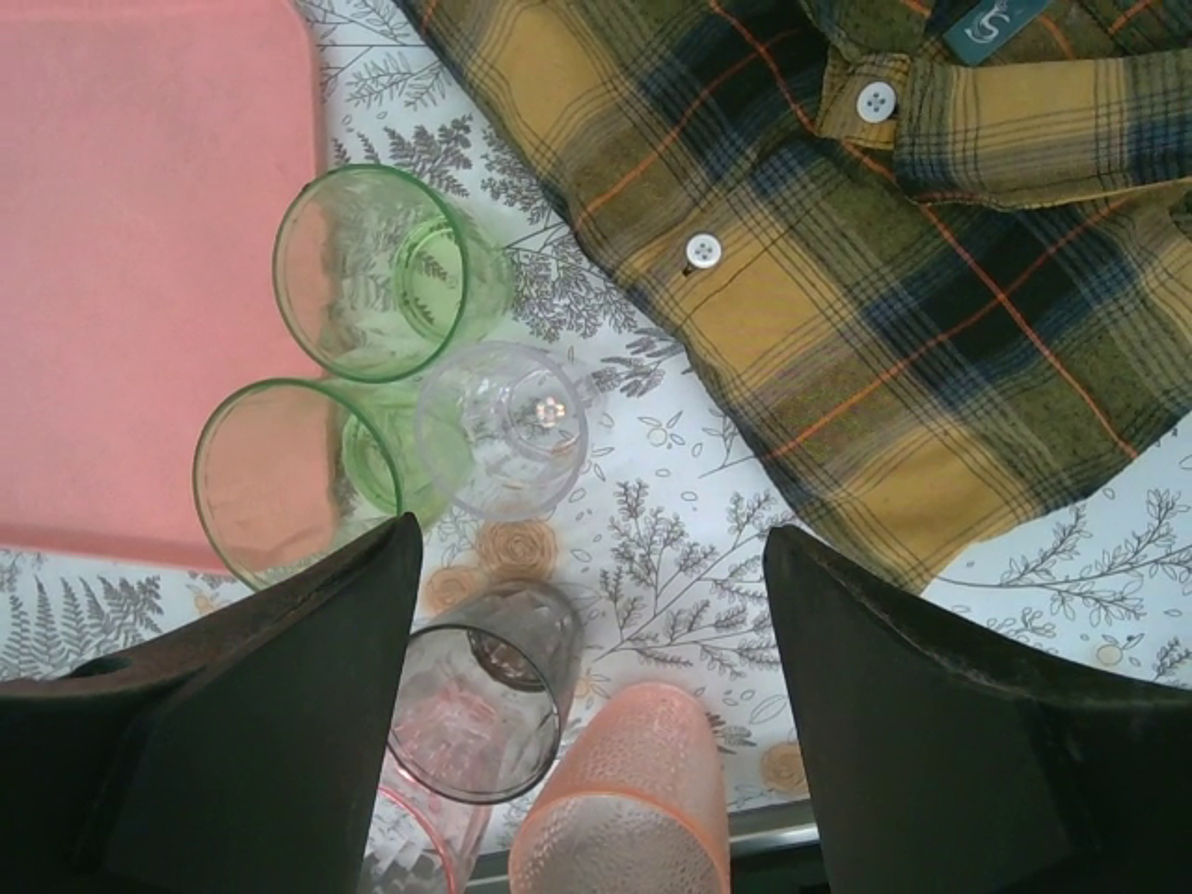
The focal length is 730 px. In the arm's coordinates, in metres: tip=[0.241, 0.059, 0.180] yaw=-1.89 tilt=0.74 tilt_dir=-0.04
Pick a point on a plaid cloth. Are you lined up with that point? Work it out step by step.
Plaid cloth: at (894, 243)
Spot straight below the gripper: (694, 426)
Gap right in the image ≈ 0.071 m
Gap up in the image ≈ 0.071 m
Image right, in the arm's axes = (cos(yaw), sin(yaw)) = (cos(-1.89), sin(-1.89)) = (-0.314, -0.949)
Image up, in the arm's axes = (-sin(yaw), cos(yaw)) = (0.949, -0.314)
Move = gap right · image right + gap up · image up = 0.071 · (-0.314, -0.949) + 0.071 · (0.949, -0.314) = (0.045, -0.090) m
New position = tip + move = (0.241, 0.059) + (0.045, -0.090) = (0.286, -0.031) m
Length of the move = √(0.045² + (-0.090)²) = 0.101 m
Lined up (within 0.02 m)? 0.101 ≥ 0.02, so no
